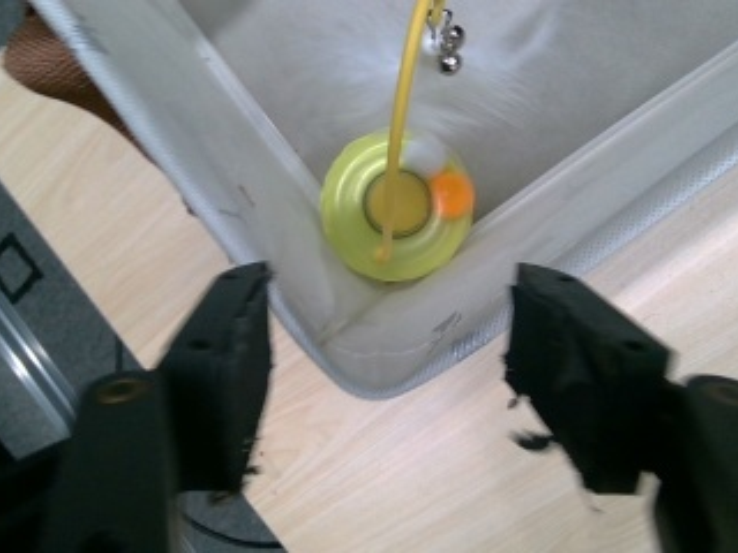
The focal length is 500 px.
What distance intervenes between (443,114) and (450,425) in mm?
211

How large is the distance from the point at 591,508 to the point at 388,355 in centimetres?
27.1

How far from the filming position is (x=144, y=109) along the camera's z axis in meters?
0.151

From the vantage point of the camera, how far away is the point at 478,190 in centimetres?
32.5

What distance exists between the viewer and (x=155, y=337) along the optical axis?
37.0 centimetres

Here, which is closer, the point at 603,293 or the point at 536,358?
the point at 536,358

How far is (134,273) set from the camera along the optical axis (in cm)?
36.5

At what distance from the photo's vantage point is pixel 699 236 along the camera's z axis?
0.319 meters

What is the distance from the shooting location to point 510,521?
36.0cm

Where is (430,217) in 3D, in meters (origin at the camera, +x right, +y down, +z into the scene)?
(0.033, -0.033, 0.279)

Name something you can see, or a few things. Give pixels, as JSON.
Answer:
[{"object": "bin", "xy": [231, 194]}, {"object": "yellow disc", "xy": [395, 206]}]

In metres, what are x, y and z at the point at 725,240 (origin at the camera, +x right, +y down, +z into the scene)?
(0.221, -0.022, 0.318)

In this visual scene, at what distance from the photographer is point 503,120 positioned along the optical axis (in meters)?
0.318

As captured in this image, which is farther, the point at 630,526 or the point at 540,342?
the point at 630,526

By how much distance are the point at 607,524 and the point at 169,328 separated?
1.124 ft

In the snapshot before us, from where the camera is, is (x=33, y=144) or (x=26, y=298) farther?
(x=26, y=298)

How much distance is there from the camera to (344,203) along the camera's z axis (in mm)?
283

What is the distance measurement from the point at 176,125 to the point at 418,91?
193 mm
